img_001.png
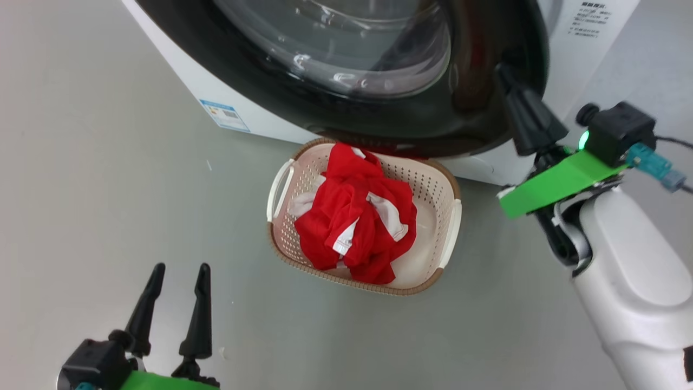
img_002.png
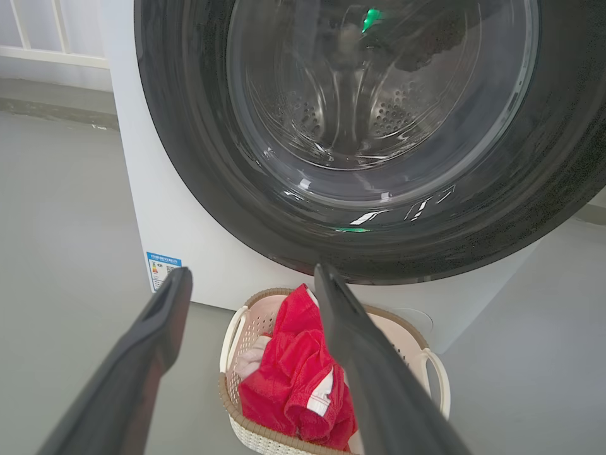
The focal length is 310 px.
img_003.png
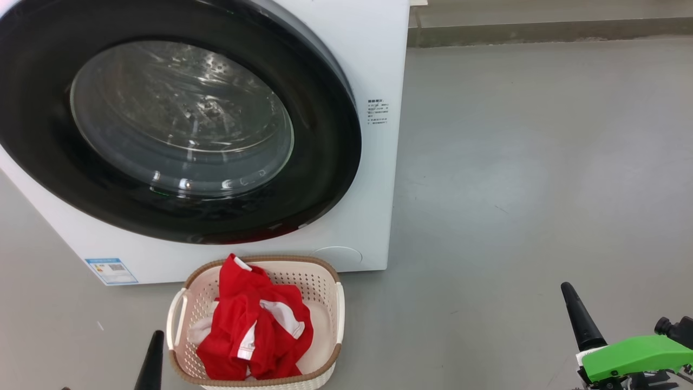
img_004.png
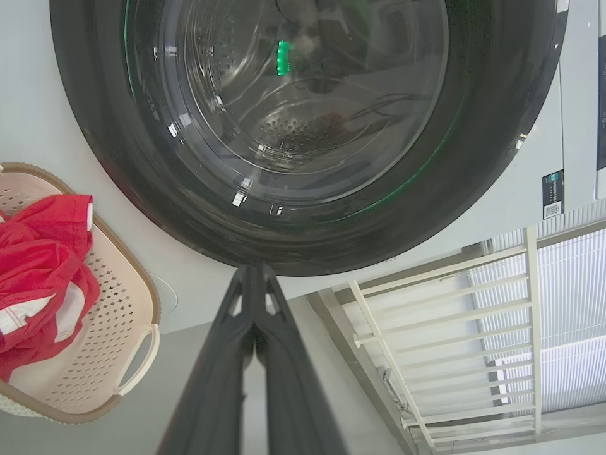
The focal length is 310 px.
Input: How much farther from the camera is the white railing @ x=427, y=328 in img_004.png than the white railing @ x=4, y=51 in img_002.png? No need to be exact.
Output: 780 mm
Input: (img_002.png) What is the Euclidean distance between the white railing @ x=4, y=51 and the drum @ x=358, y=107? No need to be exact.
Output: 1656 mm
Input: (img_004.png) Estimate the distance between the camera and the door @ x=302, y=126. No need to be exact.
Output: 406 mm
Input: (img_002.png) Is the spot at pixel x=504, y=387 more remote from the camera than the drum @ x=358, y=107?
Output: yep
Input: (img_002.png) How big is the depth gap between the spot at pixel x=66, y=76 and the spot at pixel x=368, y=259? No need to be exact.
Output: 800 mm
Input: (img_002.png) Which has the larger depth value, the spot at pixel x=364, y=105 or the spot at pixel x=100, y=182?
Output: the spot at pixel x=100, y=182
